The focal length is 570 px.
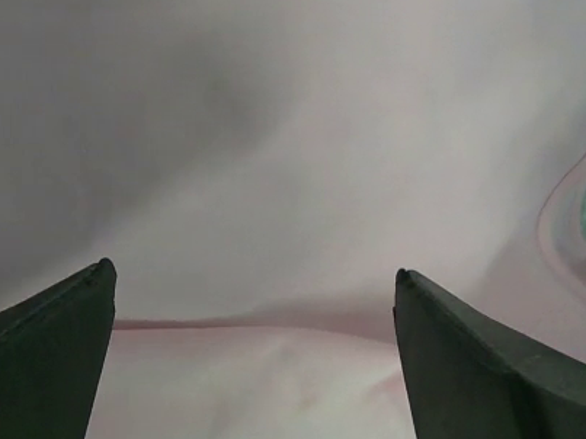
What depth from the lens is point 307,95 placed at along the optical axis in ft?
0.656

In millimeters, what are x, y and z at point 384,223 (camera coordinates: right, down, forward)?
(40, 2, 249)

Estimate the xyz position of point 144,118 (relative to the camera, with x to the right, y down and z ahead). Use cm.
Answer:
(-4.3, -2.9, 16.4)

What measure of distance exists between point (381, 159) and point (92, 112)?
0.402 ft

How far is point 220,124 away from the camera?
181 millimetres

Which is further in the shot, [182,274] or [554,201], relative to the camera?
[554,201]

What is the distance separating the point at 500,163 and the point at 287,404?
0.162 m

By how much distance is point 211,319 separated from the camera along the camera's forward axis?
20.3cm

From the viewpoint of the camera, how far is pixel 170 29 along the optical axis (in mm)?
160

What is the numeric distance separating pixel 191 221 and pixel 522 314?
0.764 feet

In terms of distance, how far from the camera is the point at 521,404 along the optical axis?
0.074 meters

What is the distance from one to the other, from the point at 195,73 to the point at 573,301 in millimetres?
271

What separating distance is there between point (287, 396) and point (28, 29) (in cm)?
17.3

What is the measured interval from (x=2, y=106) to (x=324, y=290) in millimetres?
143

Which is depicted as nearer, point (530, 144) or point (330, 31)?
point (330, 31)

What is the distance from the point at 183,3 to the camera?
0.161 meters

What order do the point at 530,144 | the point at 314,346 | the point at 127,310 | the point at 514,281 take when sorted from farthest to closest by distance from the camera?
the point at 514,281 > the point at 530,144 > the point at 314,346 > the point at 127,310

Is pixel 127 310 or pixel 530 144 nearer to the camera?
pixel 127 310

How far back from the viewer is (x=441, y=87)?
0.807 feet

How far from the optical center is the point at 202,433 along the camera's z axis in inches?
8.57

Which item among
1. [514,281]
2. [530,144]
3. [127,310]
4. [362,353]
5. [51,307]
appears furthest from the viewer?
[514,281]

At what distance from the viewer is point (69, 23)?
143 mm

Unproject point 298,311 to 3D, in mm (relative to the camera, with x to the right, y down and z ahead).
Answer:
(2, 37, 232)
